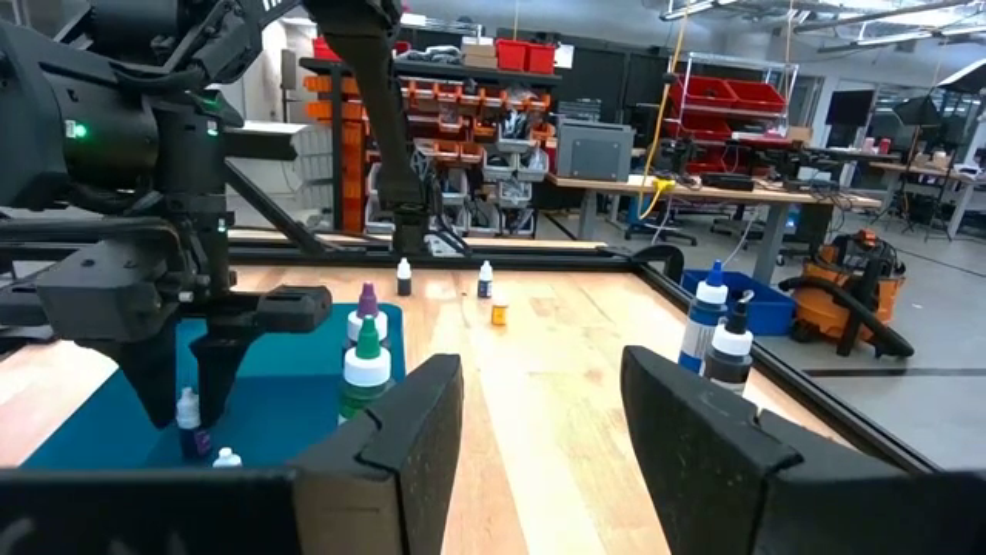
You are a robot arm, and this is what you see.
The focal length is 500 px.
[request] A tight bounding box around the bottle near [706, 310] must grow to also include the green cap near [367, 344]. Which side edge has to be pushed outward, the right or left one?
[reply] left
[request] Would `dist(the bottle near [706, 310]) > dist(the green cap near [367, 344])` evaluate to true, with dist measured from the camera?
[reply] yes
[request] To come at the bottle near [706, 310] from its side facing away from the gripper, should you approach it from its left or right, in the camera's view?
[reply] right
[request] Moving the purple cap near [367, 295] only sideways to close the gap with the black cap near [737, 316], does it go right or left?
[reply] right
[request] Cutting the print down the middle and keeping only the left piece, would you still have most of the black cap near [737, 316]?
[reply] no
